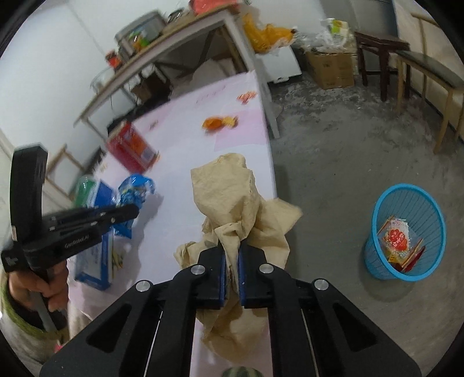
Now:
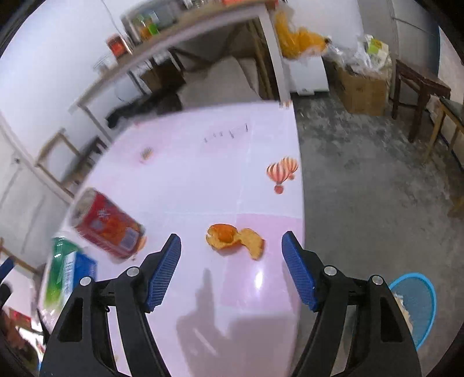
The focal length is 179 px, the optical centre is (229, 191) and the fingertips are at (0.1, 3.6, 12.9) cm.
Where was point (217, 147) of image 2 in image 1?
[205, 102]
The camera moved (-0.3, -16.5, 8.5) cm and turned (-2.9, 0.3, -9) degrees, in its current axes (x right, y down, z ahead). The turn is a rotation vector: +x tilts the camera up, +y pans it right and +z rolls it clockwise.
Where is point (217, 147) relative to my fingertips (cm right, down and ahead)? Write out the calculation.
Same point in image 1: (205, 102)
Lens distortion: too large to triangulate
Depth ≈ 28.0 cm
Right of the camera ≈ -1.9 cm
Down from the camera ≈ -7.1 cm
Offset = (right, down, depth) − fingertips = (-1.9, -7.1, 28.0) − (0.1, 3.6, 12.9) = (-2.0, -10.7, 15.1) cm
Between the fingers? no
